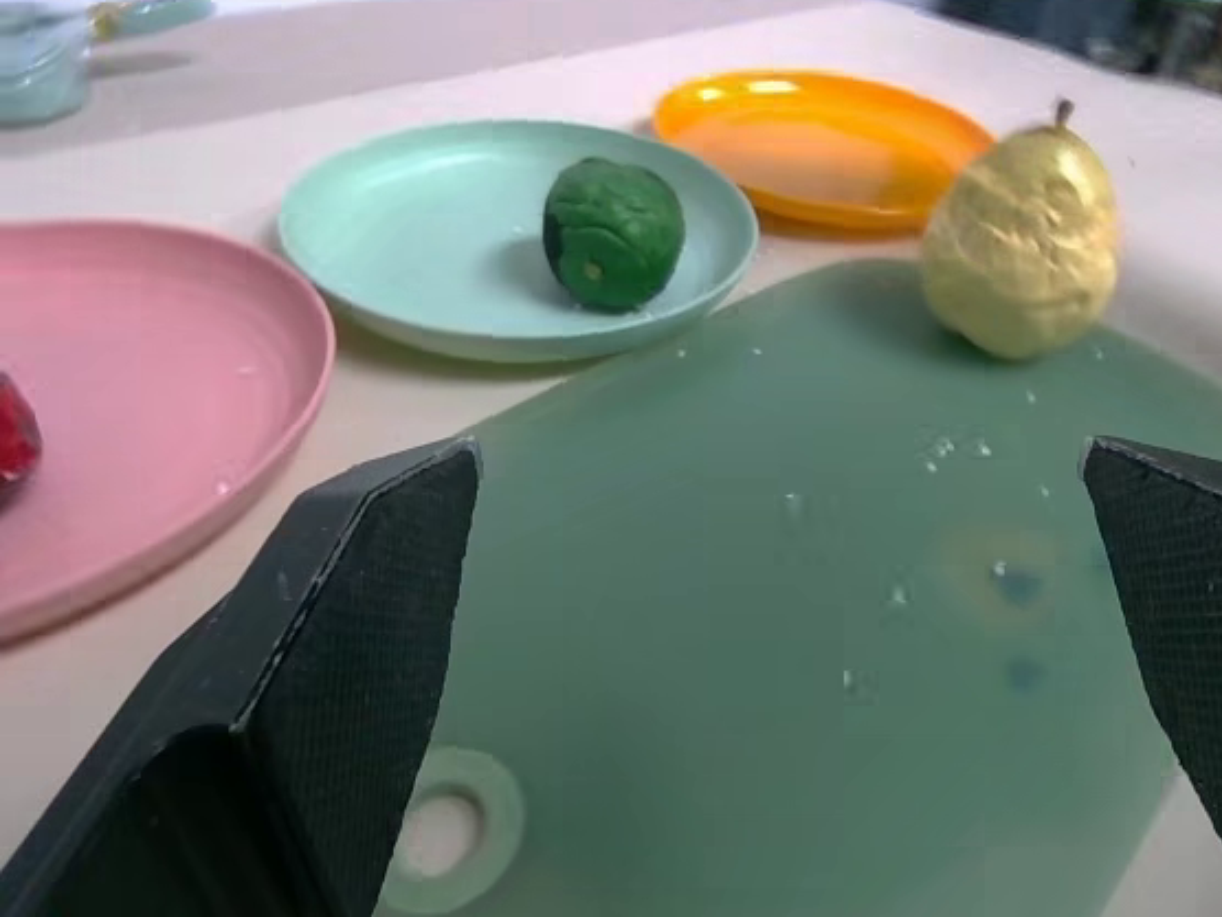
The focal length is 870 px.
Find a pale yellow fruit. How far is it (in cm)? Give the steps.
Location: (1018, 262)
Edges: (932, 310), (1112, 192)
Size in pixels = sqrt((1112 - 932)**2 + (310 - 192)**2) = 215 px
True size ~ 7.4 cm
Depth = focal length * true size / size in pixels = 870 * 7.4 / 215 = 29.9 cm
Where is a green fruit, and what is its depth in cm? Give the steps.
Location: (612, 218)
Edges: (595, 306), (627, 164)
Size in pixels = sqrt((627 - 595)**2 + (306 - 164)**2) = 146 px
True size ~ 5.5 cm
Depth = focal length * true size / size in pixels = 870 * 5.5 / 146 = 32.8 cm
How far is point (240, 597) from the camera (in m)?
0.07
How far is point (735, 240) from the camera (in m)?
0.37
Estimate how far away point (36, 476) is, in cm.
24.3
